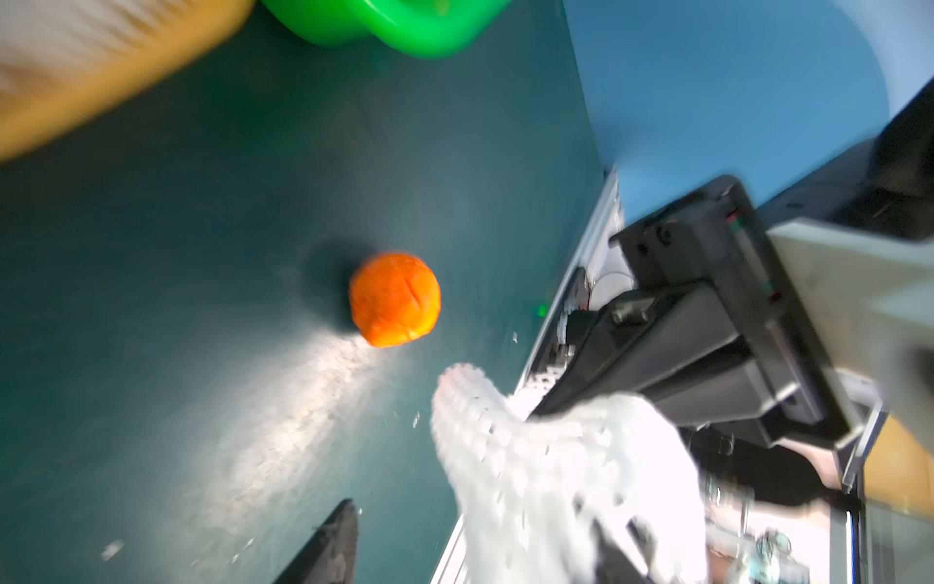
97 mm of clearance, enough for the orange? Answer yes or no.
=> Yes.
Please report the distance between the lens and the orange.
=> 218 mm.
